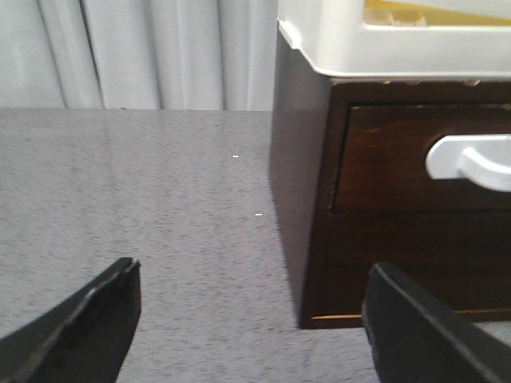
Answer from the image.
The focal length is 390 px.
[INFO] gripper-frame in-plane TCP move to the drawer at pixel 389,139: 8.6 cm to the right / 0.6 cm up
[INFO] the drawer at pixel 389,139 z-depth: 24.8 cm
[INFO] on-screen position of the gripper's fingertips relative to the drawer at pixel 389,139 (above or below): below
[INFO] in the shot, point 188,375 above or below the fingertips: below
